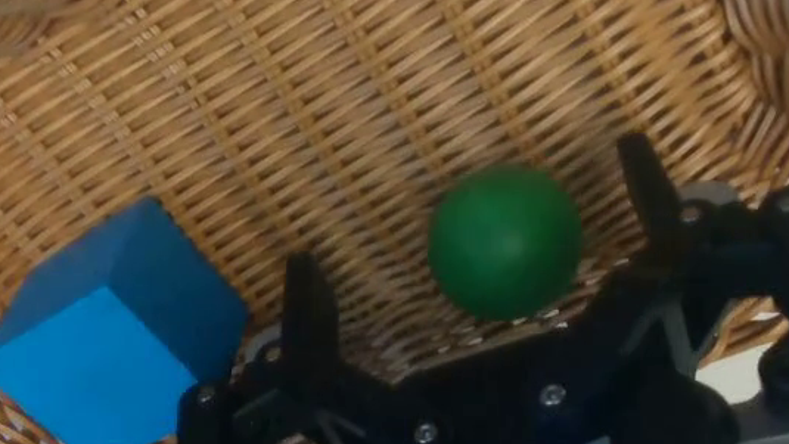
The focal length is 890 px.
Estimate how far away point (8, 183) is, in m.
0.278
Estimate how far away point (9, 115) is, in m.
0.266
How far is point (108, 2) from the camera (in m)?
0.246
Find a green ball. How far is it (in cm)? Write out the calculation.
Location: (506, 233)
Edges: (505, 165), (505, 319)
Apparent span = 319 - 165 = 154 px
Actual span ≈ 4.4 cm
Distance = focal length · actual span / apparent span = 890 · 4.4 / 154 = 25.4 cm
